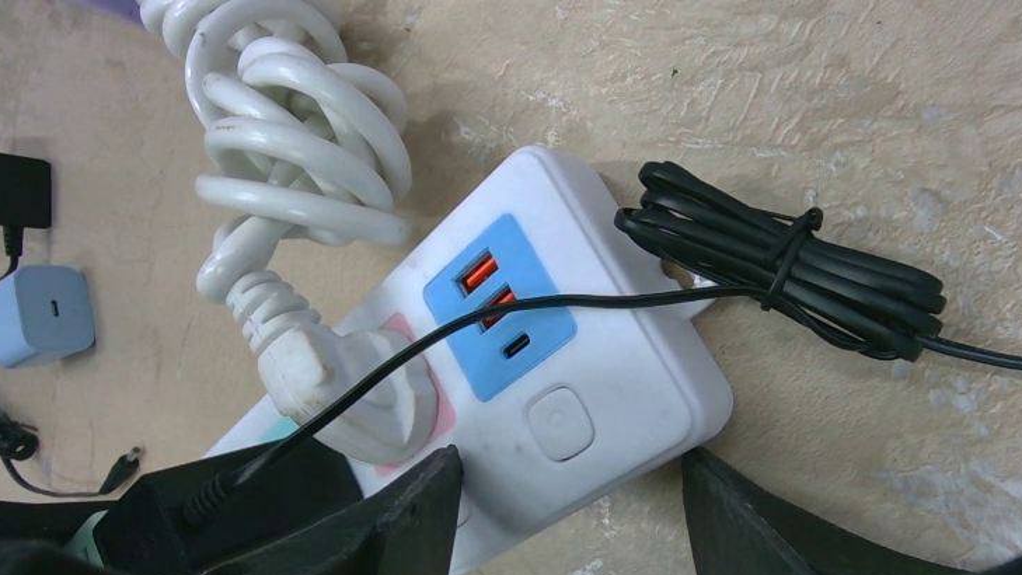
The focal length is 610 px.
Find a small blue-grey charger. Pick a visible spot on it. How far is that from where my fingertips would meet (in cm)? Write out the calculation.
Where the fingertips would meet: pixel (572, 453), depth ≈ 14.8 cm
Small blue-grey charger: pixel (38, 316), depth ≈ 27.8 cm
Ahead = object depth − fingertip depth = 27.8 − 14.8 = 13.0 cm
Right of the fingertips ≈ -24.9 cm
Down from the fingertips ≈ -4.0 cm
Distance = √(ahead² + right² + down²) = √(13.0² + (-24.9)² + (-4.0)²) = 28.4 cm
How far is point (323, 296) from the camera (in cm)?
21.7
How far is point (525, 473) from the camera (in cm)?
14.1
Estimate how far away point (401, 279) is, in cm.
15.4
